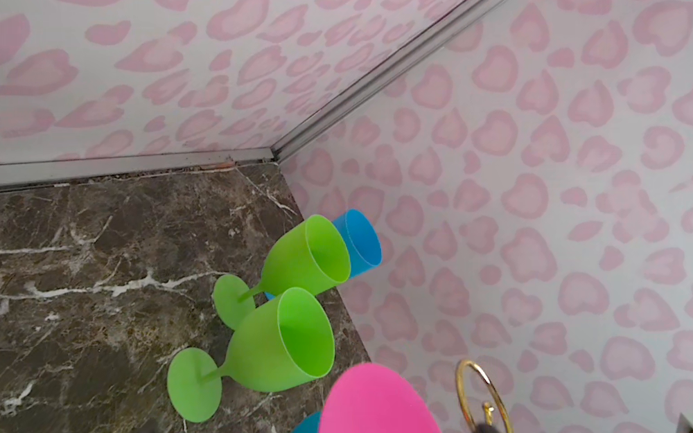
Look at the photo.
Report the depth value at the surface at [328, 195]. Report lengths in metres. I'd estimate 0.930 metres.
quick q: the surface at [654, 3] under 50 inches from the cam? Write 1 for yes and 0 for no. 1
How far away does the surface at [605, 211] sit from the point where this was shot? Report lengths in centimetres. That's 75.7 centimetres.
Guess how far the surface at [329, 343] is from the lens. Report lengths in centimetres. 48.1 centimetres.
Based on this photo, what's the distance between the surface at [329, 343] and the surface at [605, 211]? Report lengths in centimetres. roughly 51.8 centimetres
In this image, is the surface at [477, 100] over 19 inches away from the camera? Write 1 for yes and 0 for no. 1
